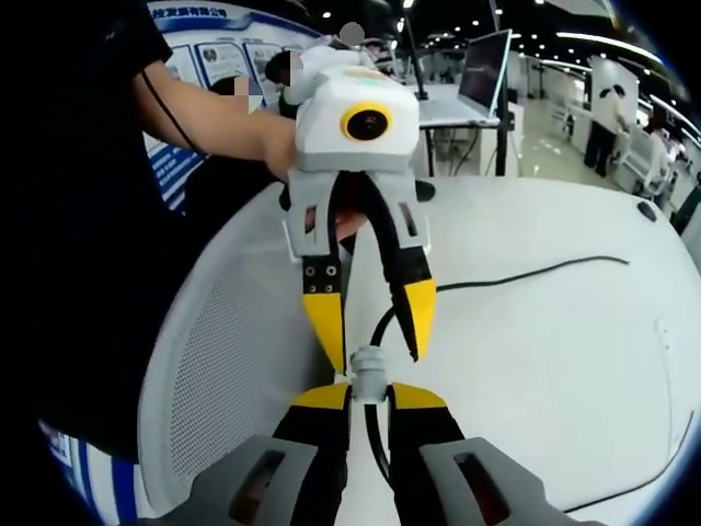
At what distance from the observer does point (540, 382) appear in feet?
0.614

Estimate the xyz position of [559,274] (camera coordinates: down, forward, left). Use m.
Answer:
(0.002, 0.269, -0.314)

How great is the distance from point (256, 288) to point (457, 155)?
8.123 ft

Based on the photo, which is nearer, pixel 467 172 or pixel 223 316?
pixel 223 316

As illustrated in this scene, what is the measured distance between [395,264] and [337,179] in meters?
0.068

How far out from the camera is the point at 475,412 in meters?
0.193

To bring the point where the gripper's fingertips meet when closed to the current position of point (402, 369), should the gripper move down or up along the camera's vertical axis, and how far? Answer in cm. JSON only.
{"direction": "down", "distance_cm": 4.9}

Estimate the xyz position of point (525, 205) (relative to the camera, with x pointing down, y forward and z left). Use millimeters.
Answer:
(-142, 385, -345)

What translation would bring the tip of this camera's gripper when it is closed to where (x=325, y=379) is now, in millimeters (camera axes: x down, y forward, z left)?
(77, 152, 50)

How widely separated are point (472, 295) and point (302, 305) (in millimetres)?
233

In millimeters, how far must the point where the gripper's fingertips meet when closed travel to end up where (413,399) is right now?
44

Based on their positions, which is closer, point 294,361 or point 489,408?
point 489,408

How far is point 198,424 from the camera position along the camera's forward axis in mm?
150

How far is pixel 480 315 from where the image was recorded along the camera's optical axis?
268 millimetres

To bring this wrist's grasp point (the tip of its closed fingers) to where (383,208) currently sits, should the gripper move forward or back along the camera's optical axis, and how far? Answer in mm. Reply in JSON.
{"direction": "forward", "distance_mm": 22}

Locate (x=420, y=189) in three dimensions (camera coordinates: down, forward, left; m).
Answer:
(-0.172, 0.443, -0.121)

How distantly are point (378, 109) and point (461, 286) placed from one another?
26.1 cm

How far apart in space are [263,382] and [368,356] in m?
0.192

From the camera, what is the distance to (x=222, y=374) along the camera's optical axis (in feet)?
0.672

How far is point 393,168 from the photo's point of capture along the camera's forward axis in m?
0.143

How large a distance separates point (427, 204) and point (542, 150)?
3.450 m

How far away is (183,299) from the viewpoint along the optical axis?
0.639 ft

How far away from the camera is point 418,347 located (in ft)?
0.443

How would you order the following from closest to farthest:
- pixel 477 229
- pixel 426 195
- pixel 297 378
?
1. pixel 297 378
2. pixel 477 229
3. pixel 426 195

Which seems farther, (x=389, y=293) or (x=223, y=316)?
(x=389, y=293)

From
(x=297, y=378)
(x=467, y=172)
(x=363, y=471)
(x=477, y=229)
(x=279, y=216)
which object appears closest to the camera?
(x=363, y=471)

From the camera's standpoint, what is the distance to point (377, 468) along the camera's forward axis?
175mm
